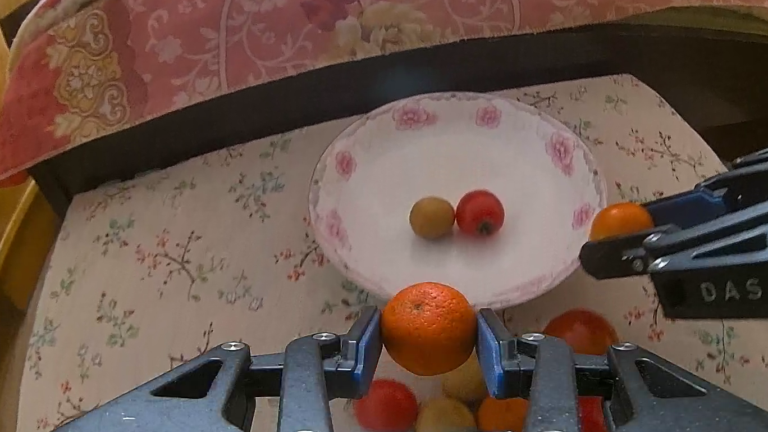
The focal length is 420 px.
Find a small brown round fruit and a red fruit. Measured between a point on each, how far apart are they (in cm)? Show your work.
Small brown round fruit: at (433, 213), depth ~ 24.1 cm
Red fruit: at (390, 408), depth ~ 17.3 cm
Offset in the image plane ~ 9.0 cm
Depth offset = 24.1 - 17.3 = 6.8 cm
Distance = sqrt(offset in the image plane**2 + depth offset**2) = sqrt(9.0**2 + 6.8**2) = 11.3 cm
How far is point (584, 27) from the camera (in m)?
0.346
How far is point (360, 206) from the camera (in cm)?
26.7
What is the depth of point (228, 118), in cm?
31.3
